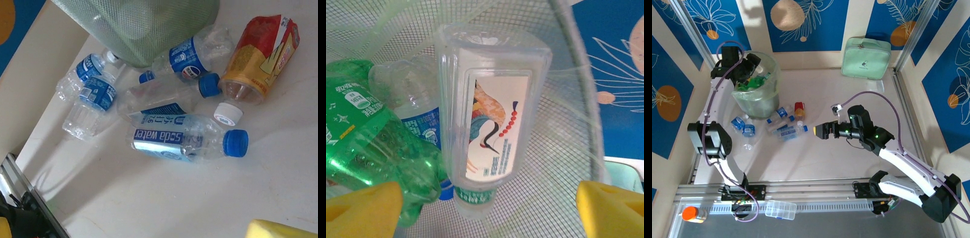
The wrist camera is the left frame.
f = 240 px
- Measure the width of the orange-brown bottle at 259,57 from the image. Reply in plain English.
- 5.6 cm or so.
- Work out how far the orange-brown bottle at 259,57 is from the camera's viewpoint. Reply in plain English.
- I'd estimate 27.0 cm.
